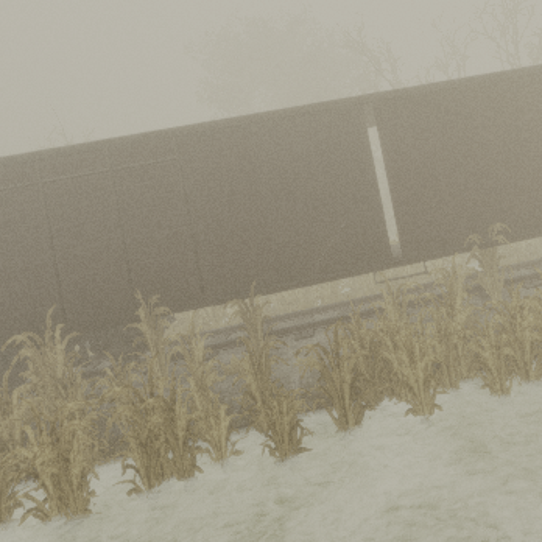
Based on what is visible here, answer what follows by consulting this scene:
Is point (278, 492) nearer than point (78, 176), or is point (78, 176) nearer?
point (278, 492)

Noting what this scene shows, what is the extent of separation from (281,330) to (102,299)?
3635 millimetres

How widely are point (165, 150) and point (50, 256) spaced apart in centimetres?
301

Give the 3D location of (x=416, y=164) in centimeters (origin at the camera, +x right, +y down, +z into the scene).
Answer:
(306, -225, 997)

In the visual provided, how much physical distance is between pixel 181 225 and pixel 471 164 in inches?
243

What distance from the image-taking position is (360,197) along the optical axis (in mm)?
10152

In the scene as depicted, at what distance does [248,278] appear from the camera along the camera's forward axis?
415 inches

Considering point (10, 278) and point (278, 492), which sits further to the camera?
point (10, 278)

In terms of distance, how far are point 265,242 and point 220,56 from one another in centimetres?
2711

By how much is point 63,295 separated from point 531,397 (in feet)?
29.0

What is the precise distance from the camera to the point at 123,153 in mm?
10440

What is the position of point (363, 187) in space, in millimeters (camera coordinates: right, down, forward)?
(1936, -1759, 10121)

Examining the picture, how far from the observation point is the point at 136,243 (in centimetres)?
1064

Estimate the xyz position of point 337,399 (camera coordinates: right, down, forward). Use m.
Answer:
(1.06, 1.89, 7.97)

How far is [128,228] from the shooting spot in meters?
10.6

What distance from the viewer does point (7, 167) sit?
1064 centimetres

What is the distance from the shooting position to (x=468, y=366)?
8.50 metres

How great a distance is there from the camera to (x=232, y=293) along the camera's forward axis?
1061cm

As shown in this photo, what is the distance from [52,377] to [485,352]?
7205 millimetres

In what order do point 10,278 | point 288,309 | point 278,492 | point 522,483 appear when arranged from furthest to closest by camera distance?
1. point 288,309
2. point 10,278
3. point 278,492
4. point 522,483

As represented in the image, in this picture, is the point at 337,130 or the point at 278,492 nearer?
the point at 278,492

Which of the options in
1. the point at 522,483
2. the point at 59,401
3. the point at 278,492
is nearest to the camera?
the point at 522,483

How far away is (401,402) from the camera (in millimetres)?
8400
